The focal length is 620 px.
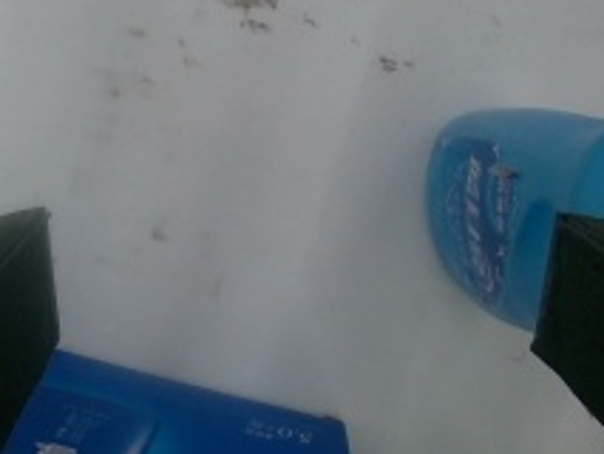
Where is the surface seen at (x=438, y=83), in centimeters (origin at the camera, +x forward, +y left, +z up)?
(30.9, -6.6, 7.1)

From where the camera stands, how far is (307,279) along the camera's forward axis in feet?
1.056

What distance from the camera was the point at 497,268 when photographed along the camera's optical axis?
0.221m

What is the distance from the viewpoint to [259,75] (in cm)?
30.4

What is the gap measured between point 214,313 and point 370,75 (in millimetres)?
145

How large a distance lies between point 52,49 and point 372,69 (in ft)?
0.530

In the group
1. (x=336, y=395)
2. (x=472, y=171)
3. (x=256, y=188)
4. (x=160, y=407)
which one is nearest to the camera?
(x=472, y=171)

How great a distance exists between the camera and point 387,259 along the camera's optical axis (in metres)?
0.322

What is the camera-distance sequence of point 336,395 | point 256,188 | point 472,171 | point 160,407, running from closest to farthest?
1. point 472,171
2. point 160,407
3. point 256,188
4. point 336,395

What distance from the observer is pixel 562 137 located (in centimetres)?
18.7

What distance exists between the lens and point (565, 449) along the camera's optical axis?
1.129ft

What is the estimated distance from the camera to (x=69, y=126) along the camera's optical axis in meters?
0.304

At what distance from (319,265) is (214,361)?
0.076 m

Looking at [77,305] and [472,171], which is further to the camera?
[77,305]

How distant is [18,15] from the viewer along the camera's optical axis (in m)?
0.294

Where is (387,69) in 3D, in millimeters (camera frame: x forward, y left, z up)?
(306, -41, 78)

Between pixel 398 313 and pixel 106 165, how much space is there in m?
0.169

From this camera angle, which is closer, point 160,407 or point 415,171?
point 160,407

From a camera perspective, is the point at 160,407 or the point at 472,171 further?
the point at 160,407

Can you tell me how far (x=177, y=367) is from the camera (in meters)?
0.327

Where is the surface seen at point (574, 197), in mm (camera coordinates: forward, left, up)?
(165, -69, 8)

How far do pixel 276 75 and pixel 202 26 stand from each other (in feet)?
0.144

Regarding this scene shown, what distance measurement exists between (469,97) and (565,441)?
0.615 ft
